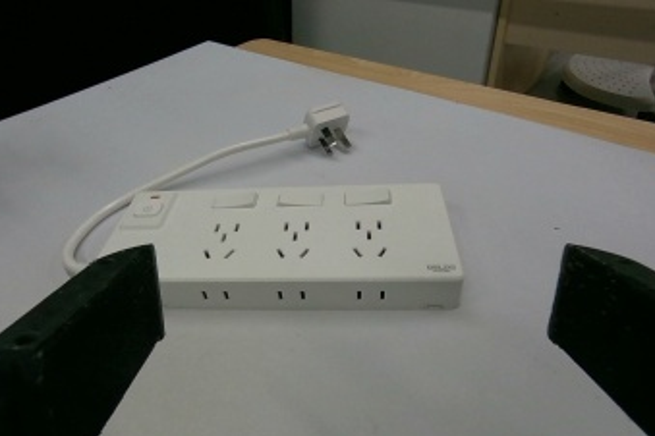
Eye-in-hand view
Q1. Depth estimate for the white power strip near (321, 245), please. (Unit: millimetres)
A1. 242 millimetres

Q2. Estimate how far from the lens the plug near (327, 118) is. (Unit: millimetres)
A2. 346 millimetres

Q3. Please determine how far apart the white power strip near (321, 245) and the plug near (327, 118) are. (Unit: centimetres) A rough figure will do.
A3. 15 centimetres

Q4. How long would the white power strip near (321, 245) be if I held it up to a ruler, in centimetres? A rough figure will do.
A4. 21 centimetres

